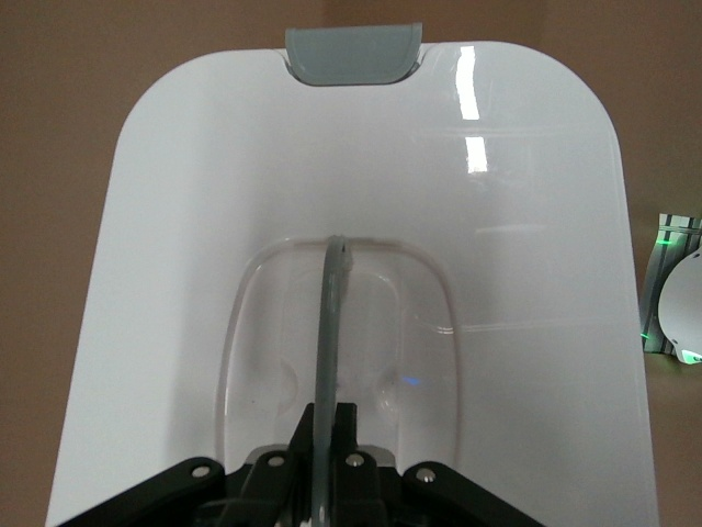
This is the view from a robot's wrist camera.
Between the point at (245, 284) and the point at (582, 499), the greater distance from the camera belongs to the point at (245, 284).
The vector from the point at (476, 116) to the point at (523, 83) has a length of 3 centimetres.
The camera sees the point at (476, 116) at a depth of 21 centimetres.
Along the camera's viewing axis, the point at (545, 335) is 19 centimetres out.
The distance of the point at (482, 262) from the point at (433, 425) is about 8 centimetres.
